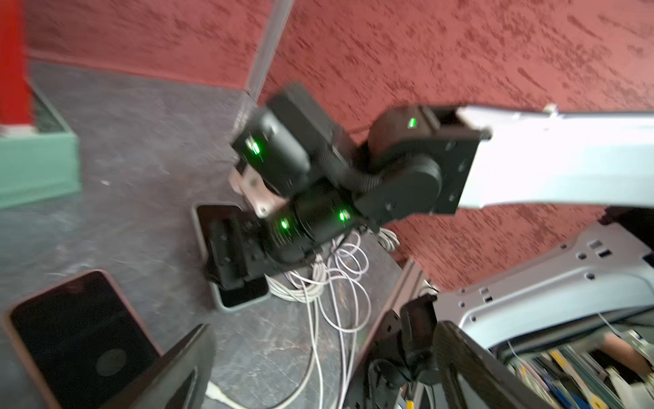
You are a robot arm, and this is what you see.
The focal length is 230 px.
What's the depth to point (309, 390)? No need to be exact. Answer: 12 inches.
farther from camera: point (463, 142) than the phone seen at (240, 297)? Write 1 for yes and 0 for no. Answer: 0
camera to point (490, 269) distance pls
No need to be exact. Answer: 22 inches.
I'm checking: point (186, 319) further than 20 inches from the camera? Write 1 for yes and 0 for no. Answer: 0
